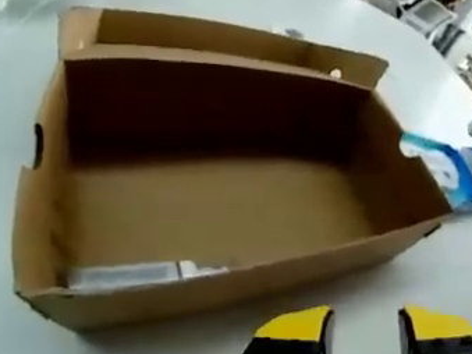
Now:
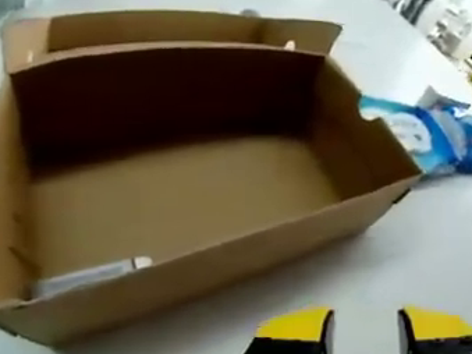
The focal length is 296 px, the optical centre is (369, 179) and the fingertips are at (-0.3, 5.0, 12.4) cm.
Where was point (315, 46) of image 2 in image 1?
[361, 79]
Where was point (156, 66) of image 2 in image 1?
[211, 81]
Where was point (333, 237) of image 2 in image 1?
[362, 264]
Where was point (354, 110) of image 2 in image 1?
[395, 147]
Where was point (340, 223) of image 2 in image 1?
[372, 253]
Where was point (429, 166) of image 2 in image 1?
[456, 203]
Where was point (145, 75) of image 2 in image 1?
[199, 88]
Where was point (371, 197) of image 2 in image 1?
[405, 231]
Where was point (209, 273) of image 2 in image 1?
[241, 288]
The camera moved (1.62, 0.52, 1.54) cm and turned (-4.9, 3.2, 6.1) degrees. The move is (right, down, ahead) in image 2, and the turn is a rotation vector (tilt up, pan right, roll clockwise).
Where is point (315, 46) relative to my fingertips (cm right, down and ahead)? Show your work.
In image 1: (361, 79)
Lens distortion: too large to triangulate
Depth by eye ≈ 28.7 cm
Right of the camera ≈ -5.8 cm
Down from the camera ≈ -14.0 cm
Offset = (right, down, depth) − fingertips = (-5.8, -14.0, 28.7) − (-0.3, 5.0, 12.4) = (-5.5, -19.0, 16.3) cm
Between the fingers? no
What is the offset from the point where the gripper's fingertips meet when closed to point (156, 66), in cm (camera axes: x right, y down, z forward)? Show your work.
In image 1: (211, 81)
Lens distortion: too large to triangulate
Depth by eye ≈ 15.9 cm
Right of the camera ≈ -15.3 cm
Down from the camera ≈ -8.1 cm
Offset = (right, down, depth) − fingertips = (-15.3, -8.1, 15.9) − (-0.3, 5.0, 12.4) = (-15.0, -13.1, 3.5) cm
Between the fingers? no
